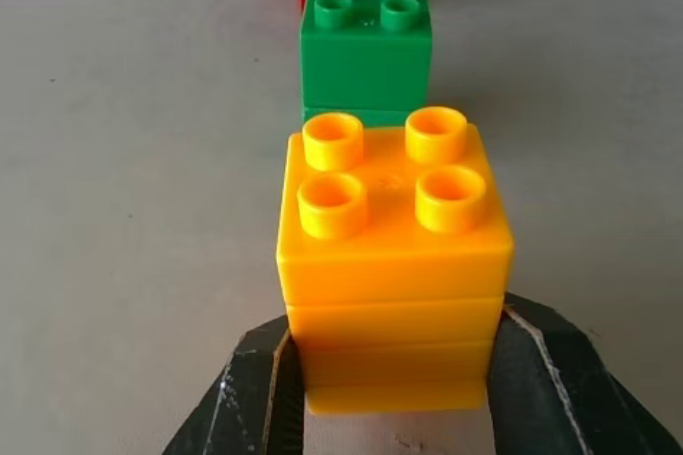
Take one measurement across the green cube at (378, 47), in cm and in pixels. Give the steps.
Actual size ≈ 3.2 cm
Edge pixels: (300, 46), (431, 49)
Size in pixels = sqrt((431 - 300)^2 + (49 - 46)^2) = 131 px
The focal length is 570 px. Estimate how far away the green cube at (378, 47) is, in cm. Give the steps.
Distance = focal length * actual size / size in pixels = 570 * 3.2 / 131 = 13.9 cm
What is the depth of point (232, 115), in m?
0.177
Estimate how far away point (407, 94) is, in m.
0.146
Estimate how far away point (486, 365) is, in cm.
9.3
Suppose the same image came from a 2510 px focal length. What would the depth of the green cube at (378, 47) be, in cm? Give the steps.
Distance = focal length * actual size / size in pixels = 2510 * 3.2 / 131 = 61.3 cm
